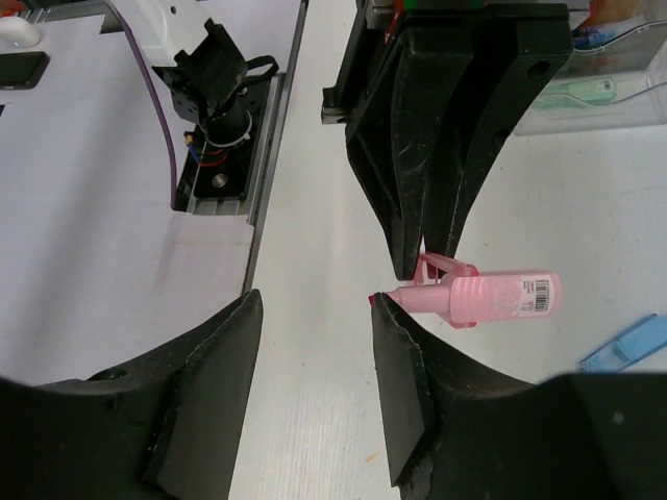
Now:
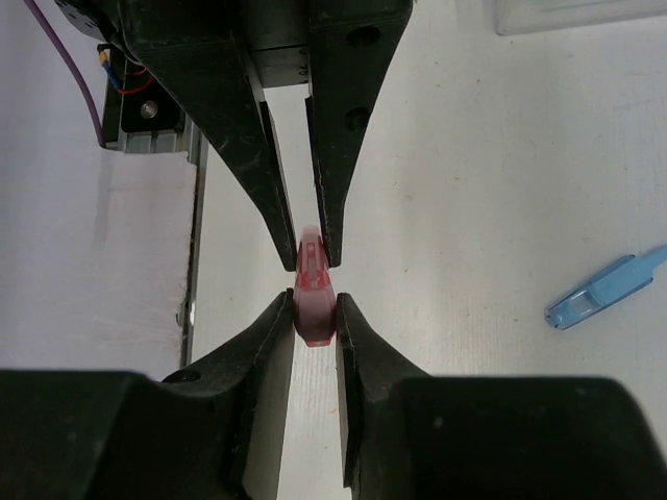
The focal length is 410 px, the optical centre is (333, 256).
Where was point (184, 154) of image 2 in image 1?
[245, 217]
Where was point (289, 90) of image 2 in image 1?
[340, 170]
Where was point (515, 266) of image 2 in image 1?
[544, 322]
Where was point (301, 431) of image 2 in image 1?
[335, 480]
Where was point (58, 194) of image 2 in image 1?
[128, 245]
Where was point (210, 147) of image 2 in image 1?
[268, 212]
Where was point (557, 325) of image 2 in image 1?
hidden
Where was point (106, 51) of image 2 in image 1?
[189, 136]
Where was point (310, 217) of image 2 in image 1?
[353, 273]
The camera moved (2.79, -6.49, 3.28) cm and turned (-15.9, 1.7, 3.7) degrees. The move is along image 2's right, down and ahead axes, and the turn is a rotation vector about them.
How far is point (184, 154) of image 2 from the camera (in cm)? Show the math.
In image 1: (245, 217)
Lens distortion: small
Without the rotation = (245, 217) rotated by (15.9, -1.7, -3.7) degrees = (219, 102)
Disparity in y = 102 − 154 = -52 px
Pixels from centre = 102 − 256 = -154 px
Depth = (focal length × move down − pixels from centre × move ahead) ÷ disparity = (410 × (-6.49) − (-154) × 3.28) ÷ (-52) = (-2660.9 − (-505.12)) ÷ (-52) = -2155.78 ÷ (-52) = 41.5 cm
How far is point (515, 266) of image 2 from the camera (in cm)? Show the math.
In image 1: (544, 322)
Lens distortion: small
Without the rotation = (544, 322) rotated by (15.9, -1.7, -3.7) degrees = (529, 194)
Disparity in y = 194 − 266 = -72 px
Pixels from centre = 194 − 256 = -62 px
Depth = (focal length × move down − pixels from centre × move ahead) ÷ disparity = (410 × (-6.49) − (-62) × 3.28) ÷ (-72) = (-2660.9 − (-203.36)) ÷ (-72) = -2457.54 ÷ (-72) = 34.1 cm
